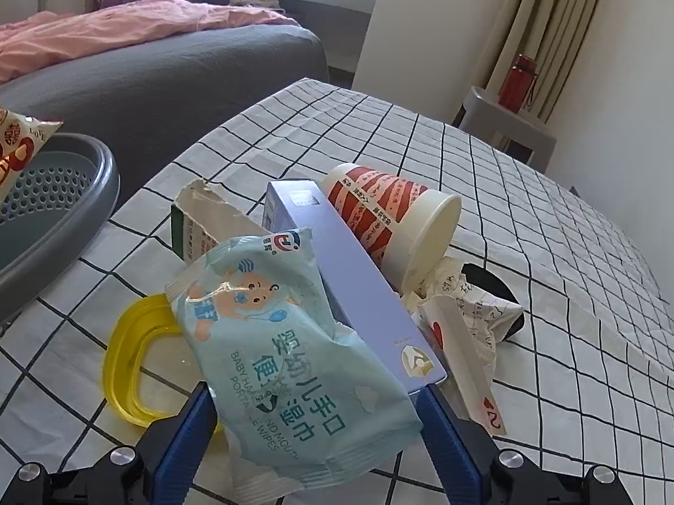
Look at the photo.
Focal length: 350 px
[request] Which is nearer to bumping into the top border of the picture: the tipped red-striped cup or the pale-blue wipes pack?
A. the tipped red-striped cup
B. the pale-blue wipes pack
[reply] A
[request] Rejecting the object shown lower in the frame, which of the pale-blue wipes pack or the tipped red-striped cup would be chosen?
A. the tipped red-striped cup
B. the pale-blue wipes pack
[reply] A
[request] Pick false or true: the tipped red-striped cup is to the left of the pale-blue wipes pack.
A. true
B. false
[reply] B
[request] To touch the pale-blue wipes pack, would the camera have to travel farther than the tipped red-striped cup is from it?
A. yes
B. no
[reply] B
